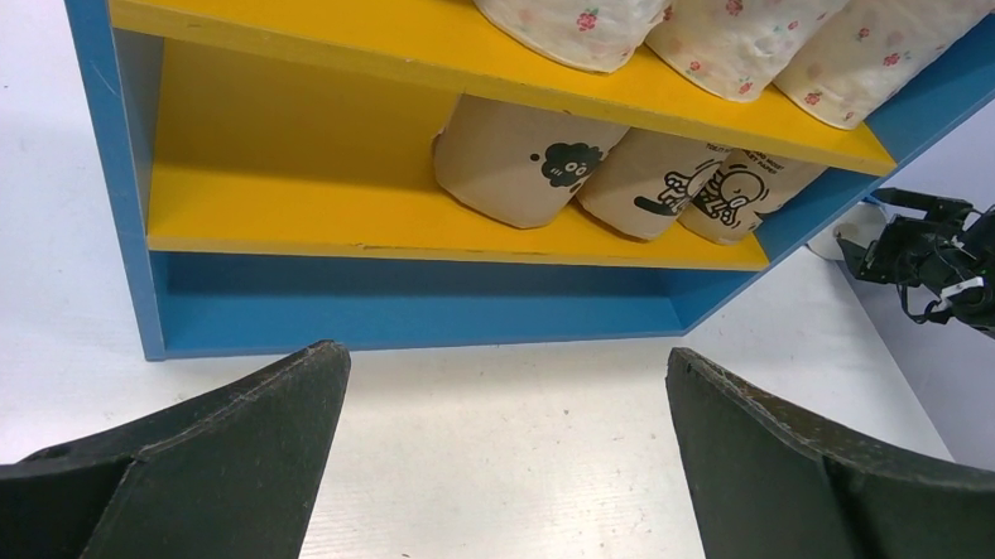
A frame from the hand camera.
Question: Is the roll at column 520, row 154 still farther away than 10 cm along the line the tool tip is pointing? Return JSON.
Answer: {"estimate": true}

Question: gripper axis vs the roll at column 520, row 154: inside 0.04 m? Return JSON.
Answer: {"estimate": false}

